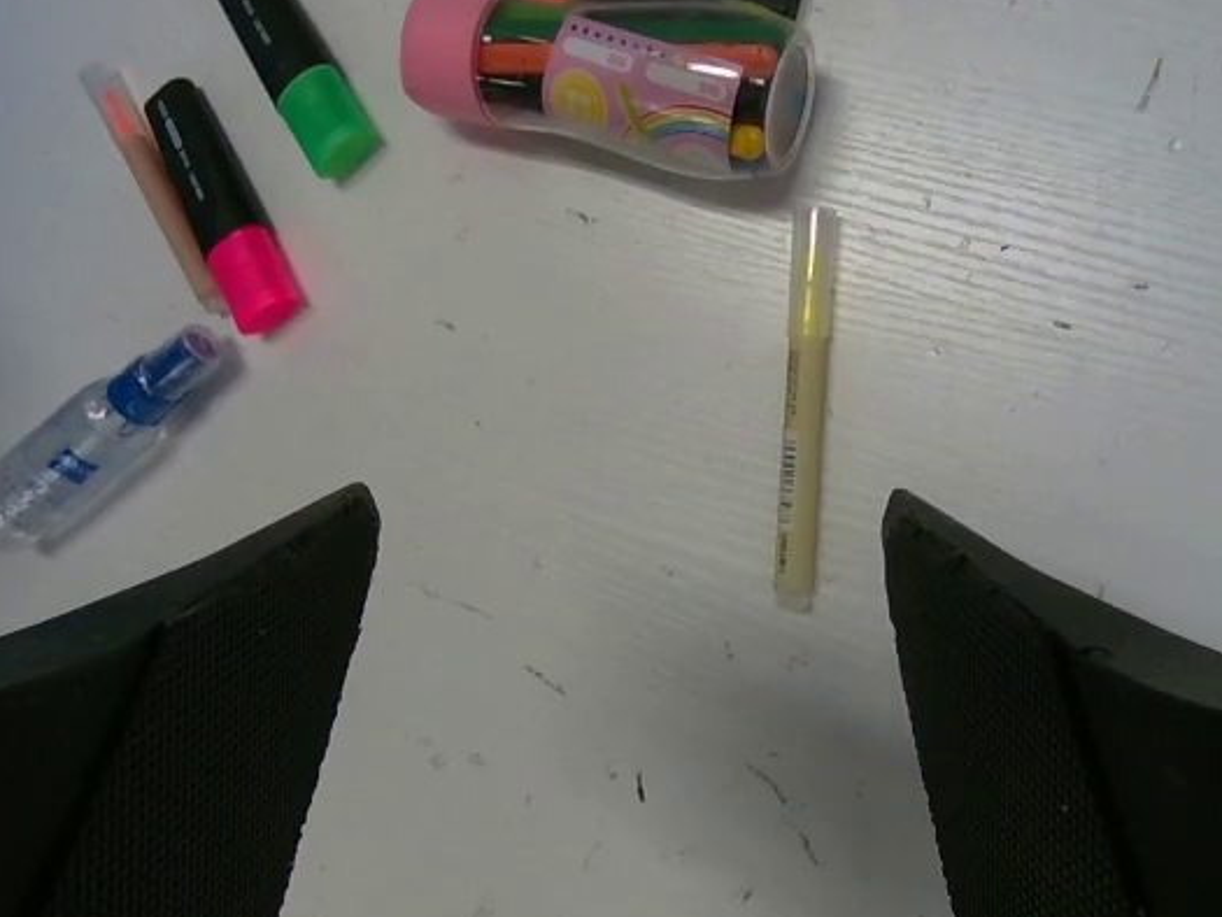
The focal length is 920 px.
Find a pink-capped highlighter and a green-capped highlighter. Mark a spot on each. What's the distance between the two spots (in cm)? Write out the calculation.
Pink-capped highlighter: at (224, 208), depth ≈ 33.3 cm
Green-capped highlighter: at (336, 136), depth ≈ 31.6 cm
Offset across the image ≈ 5.2 cm
Depth offset = 33.3 - 31.6 = 1.7 cm
Total distance = sqrt(offset across the image^2 + depth offset^2) = sqrt(5.2^2 + 1.7^2) = 5.5 cm
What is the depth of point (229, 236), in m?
0.33
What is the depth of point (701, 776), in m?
0.28
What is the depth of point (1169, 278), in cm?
24.3
